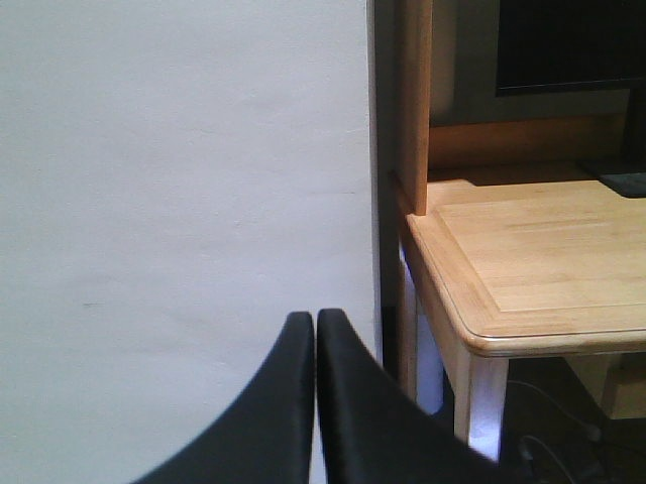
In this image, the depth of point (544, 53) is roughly 0.720 m.
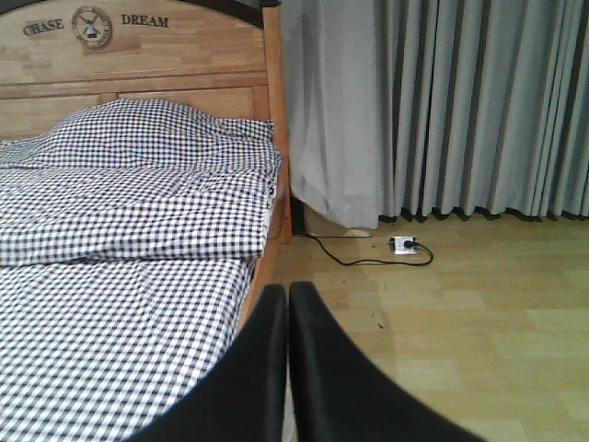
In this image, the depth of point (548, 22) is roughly 1.867 m.
